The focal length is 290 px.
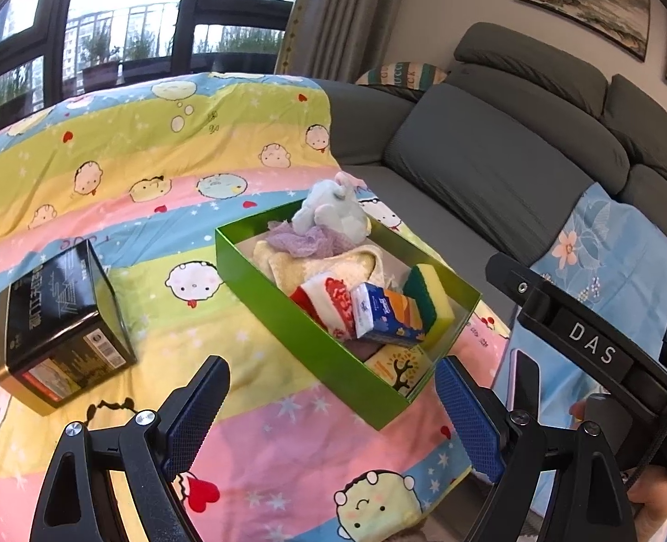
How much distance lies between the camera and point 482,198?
25.08 inches

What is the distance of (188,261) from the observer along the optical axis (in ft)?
1.170

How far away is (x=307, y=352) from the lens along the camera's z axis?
265 mm

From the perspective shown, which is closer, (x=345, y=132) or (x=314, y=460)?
(x=314, y=460)

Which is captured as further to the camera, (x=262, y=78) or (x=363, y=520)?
(x=262, y=78)

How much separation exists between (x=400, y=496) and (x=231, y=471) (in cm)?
15.3

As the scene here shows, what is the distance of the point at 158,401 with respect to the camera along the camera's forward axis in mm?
216

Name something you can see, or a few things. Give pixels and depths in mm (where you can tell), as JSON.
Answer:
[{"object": "cartoon blanket", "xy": [151, 157], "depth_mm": 476}, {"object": "black tin", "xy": [58, 324]}, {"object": "green box", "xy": [299, 328], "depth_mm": 255}]

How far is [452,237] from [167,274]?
56.4cm

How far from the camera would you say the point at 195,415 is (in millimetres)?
77

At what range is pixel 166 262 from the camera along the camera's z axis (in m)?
0.347

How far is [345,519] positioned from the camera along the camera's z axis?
173 mm

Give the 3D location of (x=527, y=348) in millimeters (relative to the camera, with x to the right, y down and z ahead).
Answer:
(324, 127, 386)

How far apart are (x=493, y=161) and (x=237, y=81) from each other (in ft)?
2.207

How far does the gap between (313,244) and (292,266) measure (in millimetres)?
37

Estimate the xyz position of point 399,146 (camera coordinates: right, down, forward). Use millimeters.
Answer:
(199, -379, 794)

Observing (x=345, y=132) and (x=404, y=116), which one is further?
(x=404, y=116)

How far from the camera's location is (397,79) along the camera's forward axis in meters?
0.864
